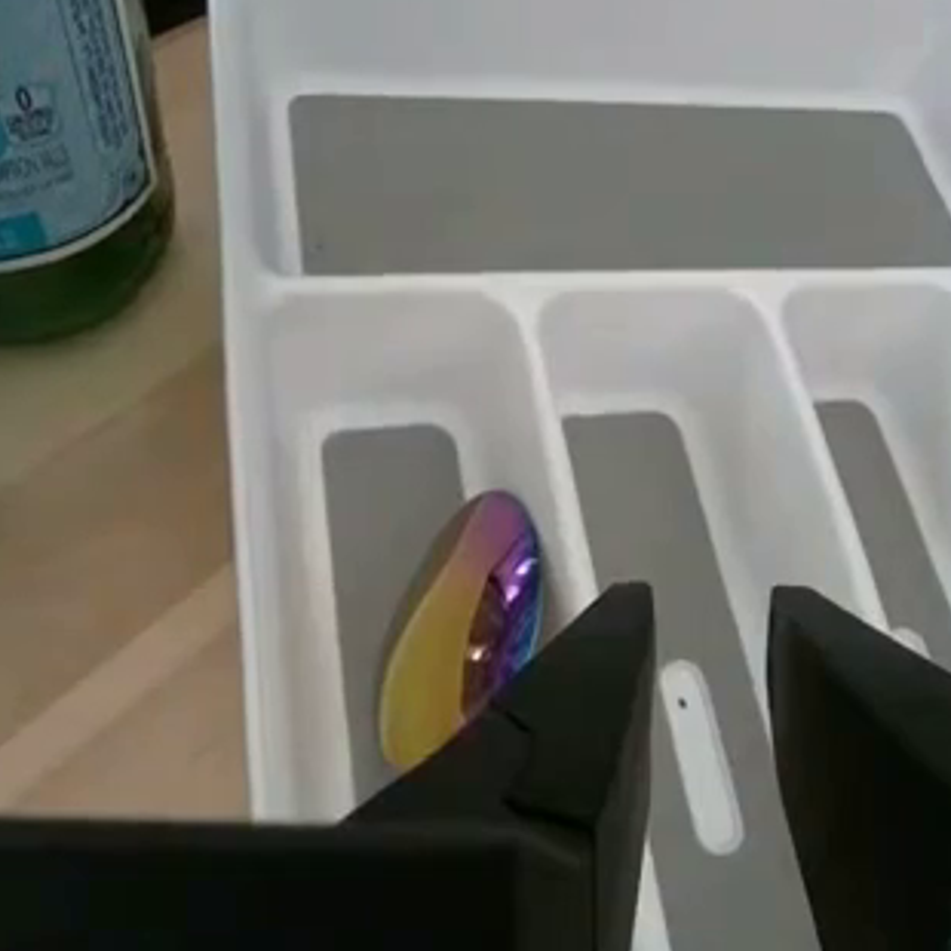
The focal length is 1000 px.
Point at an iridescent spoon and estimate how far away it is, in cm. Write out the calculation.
Pixel: (473, 599)
Endpoints: (390, 761), (527, 517)
Span in pixels = sqrt((527 - 390)^2 + (761 - 517)^2) = 280 px
True span ≈ 5.5 cm
Distance from the camera = focal length * true span / span in pixels = 1000 * 5.5 / 280 = 19.6 cm
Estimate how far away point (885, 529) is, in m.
0.259
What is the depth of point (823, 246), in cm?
31.1
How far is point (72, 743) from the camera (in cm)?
19.4
